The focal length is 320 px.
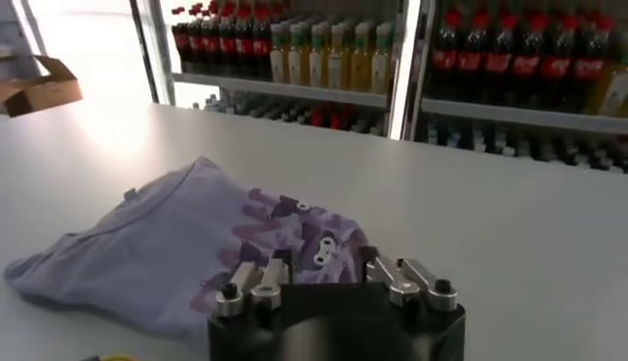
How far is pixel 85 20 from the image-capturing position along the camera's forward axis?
212.3 centimetres

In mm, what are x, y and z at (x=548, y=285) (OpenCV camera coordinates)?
(207, 93, 286)

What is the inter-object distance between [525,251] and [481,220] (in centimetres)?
5.5

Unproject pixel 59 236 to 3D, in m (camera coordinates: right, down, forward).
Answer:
(-0.272, 0.058, 0.335)

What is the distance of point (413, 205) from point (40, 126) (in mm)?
691

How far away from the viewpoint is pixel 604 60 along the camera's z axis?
2.675 ft

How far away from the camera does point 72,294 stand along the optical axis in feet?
0.817

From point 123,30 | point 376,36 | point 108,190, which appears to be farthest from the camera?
point 123,30

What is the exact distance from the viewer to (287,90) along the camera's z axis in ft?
3.742

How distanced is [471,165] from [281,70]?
0.841 metres

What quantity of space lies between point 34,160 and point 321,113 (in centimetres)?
88.9

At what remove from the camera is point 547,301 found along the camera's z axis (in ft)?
0.890

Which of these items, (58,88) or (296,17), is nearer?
(296,17)

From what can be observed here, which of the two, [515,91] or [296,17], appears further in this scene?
[296,17]

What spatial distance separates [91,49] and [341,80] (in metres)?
2.097

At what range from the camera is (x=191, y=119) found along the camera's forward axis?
0.639 metres

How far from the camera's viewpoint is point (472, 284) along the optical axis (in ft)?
0.934

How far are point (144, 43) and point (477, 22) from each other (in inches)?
45.13

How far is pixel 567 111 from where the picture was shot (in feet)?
2.920

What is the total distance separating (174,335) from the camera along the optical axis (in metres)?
0.233

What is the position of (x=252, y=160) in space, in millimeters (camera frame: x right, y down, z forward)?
(-97, -33, 483)

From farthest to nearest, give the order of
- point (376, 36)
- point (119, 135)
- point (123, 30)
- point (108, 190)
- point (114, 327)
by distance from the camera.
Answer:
point (123, 30) > point (376, 36) > point (119, 135) > point (108, 190) > point (114, 327)
